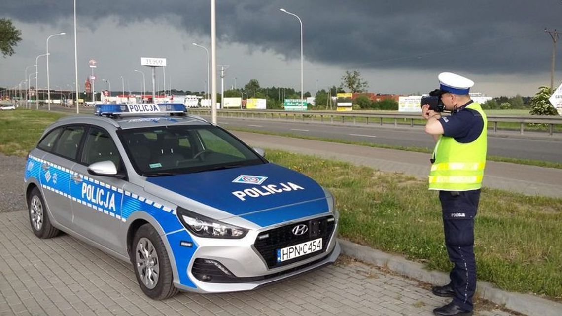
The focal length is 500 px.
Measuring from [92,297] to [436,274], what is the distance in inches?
121

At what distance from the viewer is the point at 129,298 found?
4.40m

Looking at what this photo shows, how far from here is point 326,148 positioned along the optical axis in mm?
16078

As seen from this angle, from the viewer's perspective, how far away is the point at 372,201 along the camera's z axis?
291 inches

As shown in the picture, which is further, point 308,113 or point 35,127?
point 308,113

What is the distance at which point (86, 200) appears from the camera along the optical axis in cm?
512

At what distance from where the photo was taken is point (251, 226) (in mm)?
3910

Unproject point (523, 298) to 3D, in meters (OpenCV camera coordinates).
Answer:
(1.90, 1.10, 3.94)

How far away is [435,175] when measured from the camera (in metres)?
3.88

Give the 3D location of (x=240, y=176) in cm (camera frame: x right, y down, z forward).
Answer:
(-38, 18, 475)

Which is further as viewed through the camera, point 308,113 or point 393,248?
point 308,113

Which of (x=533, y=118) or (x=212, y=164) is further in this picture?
(x=533, y=118)

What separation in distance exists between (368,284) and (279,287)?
834 mm

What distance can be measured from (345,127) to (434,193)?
76.7 feet

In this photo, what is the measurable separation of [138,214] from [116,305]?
30.8 inches

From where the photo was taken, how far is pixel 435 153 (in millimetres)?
3949

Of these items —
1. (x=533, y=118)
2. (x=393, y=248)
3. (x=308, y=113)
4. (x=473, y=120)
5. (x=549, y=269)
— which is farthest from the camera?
(x=308, y=113)

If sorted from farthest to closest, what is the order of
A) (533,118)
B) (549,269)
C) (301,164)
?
1. (533,118)
2. (301,164)
3. (549,269)

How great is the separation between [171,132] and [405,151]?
10898 mm

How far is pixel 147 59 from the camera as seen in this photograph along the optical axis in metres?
19.7

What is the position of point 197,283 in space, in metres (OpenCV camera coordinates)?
(-0.65, 0.98, 3.95)

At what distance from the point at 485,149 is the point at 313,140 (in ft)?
51.1

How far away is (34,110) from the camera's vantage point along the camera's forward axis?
72.2m
